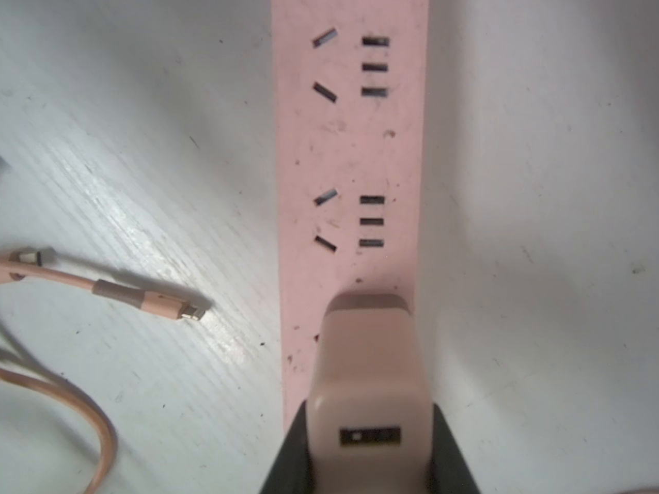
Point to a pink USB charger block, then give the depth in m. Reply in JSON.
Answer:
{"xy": [367, 383], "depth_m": 0.066}

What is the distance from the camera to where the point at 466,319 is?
12.3 centimetres

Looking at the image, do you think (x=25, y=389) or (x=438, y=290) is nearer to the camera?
(x=438, y=290)

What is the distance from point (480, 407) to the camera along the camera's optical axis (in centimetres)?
13.3

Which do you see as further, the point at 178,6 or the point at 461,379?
the point at 461,379

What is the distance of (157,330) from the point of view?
135mm

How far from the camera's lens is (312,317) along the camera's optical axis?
0.321ft

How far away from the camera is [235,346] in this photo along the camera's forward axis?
13.4 centimetres

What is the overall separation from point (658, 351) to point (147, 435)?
198 mm

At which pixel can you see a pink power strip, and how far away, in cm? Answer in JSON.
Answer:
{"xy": [348, 132], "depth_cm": 8.5}

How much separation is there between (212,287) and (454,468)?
94 millimetres

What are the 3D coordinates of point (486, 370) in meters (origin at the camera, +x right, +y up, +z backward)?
(0.060, -0.043, -0.128)

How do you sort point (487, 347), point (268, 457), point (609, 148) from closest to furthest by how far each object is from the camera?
point (609, 148) < point (487, 347) < point (268, 457)

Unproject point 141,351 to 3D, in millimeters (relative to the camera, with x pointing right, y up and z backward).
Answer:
(-67, -35, -138)

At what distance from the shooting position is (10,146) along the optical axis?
121 mm

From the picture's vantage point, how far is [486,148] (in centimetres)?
10.7

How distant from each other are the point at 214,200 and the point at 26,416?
4.33 inches

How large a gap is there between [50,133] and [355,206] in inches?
3.98

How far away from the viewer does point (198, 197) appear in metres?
0.12
